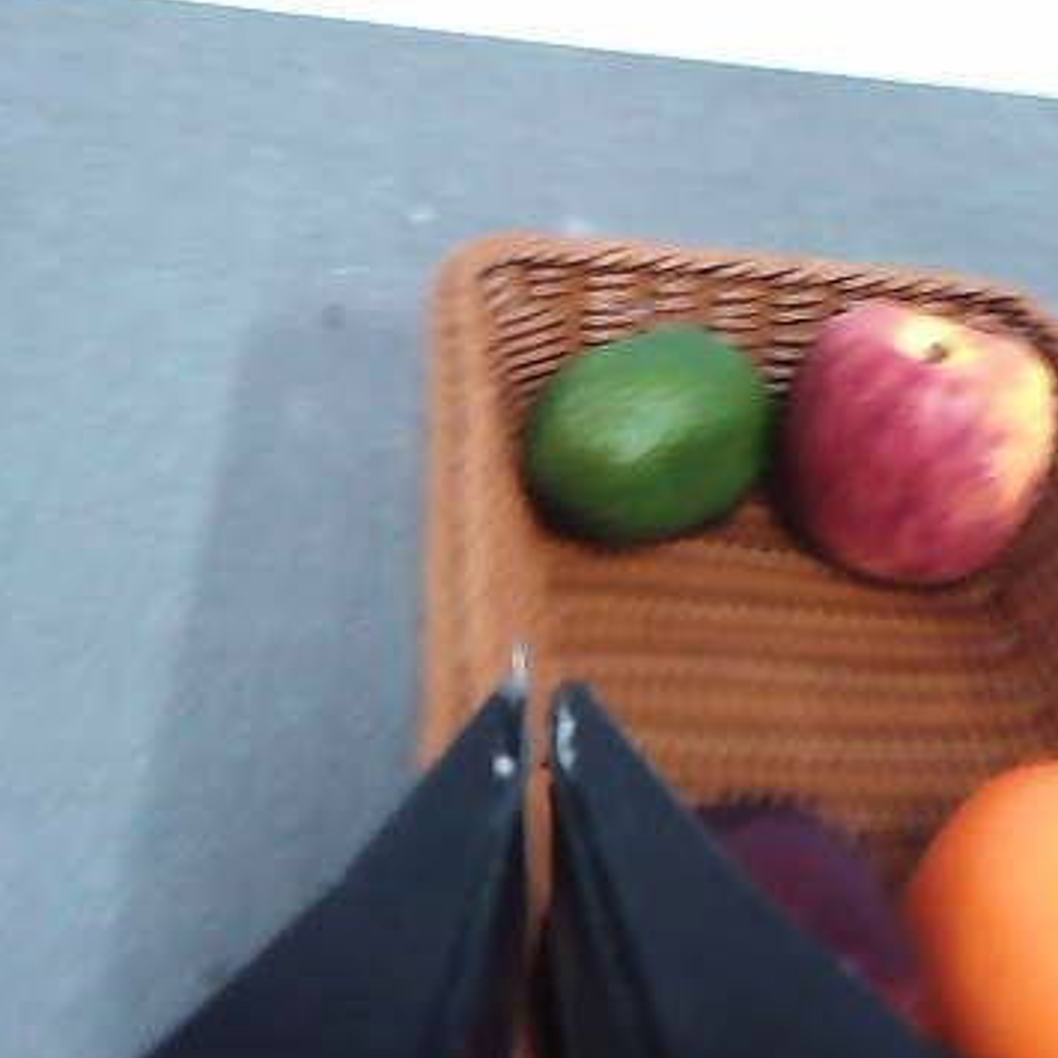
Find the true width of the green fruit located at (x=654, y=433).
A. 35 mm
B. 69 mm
B
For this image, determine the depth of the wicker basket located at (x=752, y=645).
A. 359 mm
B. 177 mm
A
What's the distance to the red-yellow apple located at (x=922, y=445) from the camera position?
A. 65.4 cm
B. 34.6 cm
B
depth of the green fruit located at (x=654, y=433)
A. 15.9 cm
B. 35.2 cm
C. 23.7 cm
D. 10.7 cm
B
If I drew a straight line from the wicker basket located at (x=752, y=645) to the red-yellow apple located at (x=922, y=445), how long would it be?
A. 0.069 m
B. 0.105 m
A
